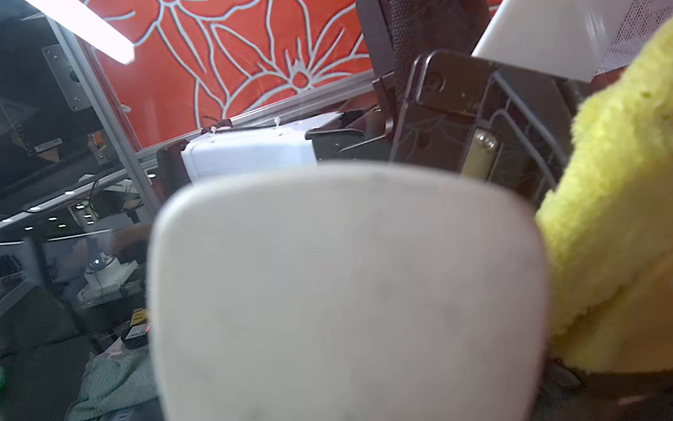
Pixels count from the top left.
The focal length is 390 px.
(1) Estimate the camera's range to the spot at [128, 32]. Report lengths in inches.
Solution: The depth is 26.6 inches.
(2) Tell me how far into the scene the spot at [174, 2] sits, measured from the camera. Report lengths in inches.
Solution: Its depth is about 26.1 inches.
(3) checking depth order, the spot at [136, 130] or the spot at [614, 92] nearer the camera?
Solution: The spot at [614, 92] is closest.
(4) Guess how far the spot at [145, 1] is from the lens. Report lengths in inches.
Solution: Looks like 26.1 inches.
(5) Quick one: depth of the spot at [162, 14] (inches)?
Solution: Maybe 26.3 inches.
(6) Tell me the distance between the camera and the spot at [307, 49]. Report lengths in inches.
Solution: It's 27.4 inches away.
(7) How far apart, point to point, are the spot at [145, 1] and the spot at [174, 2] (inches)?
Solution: Straight line: 1.8 inches.
